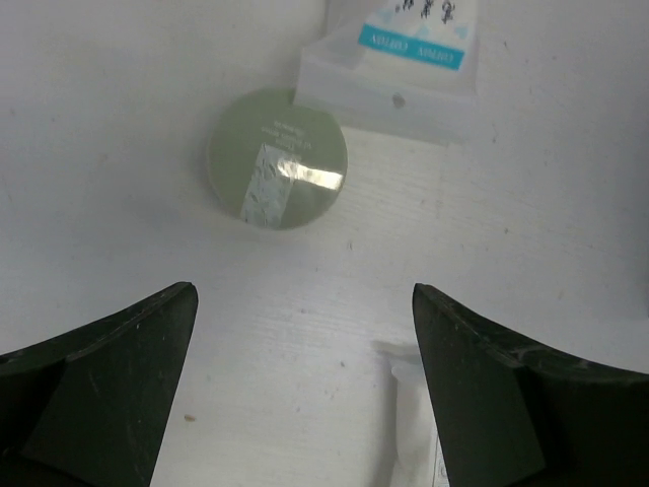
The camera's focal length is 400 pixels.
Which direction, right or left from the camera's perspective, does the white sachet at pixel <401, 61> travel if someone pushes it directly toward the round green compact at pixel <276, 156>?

left

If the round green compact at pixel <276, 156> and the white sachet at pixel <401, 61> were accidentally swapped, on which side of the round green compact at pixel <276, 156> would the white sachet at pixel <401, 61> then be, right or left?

left

